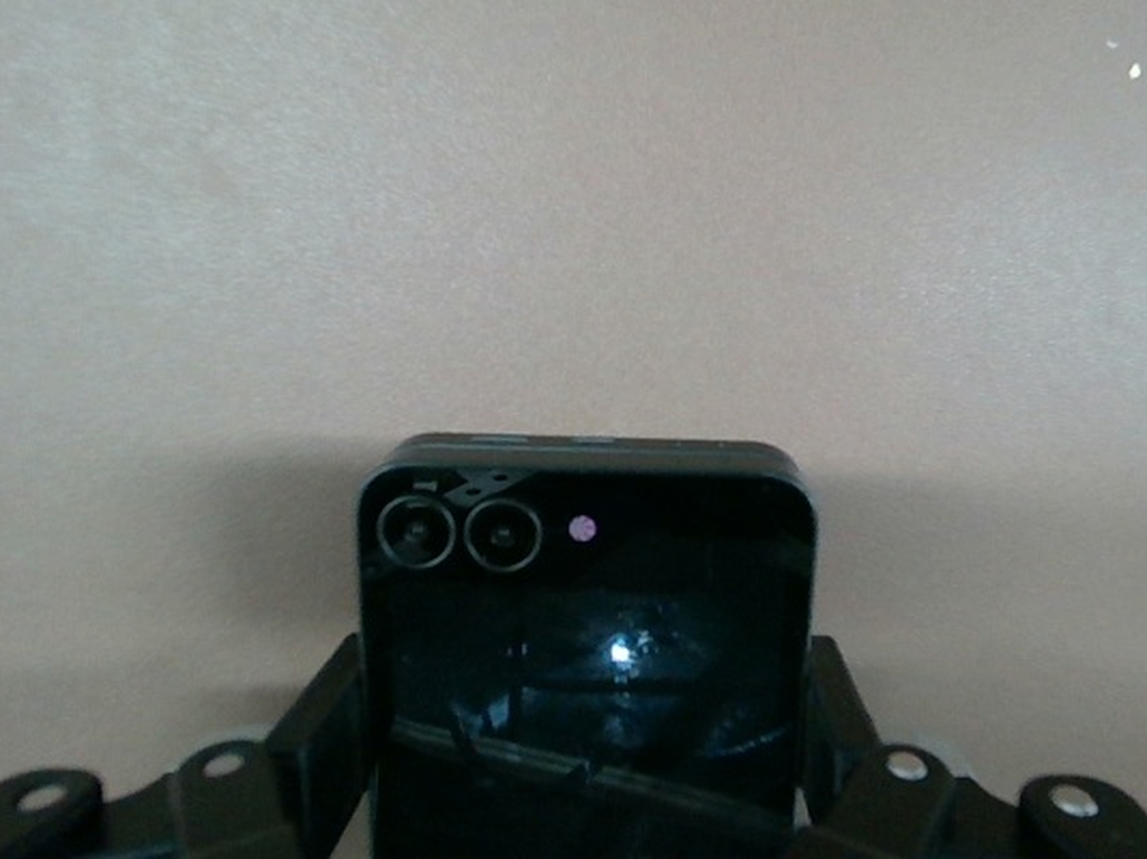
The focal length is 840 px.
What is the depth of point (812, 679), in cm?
13.6
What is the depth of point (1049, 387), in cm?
19.7
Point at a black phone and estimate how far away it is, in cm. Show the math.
Position in the image: (585, 602)
Edges: (364, 646), (806, 646)
Span in pixels = 806 - 364 = 442 px
Physical span ≈ 7.0 cm
Depth = focal length * physical span / span in pixels = 840 * 7.0 / 442 = 13.3 cm
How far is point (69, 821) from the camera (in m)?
0.10
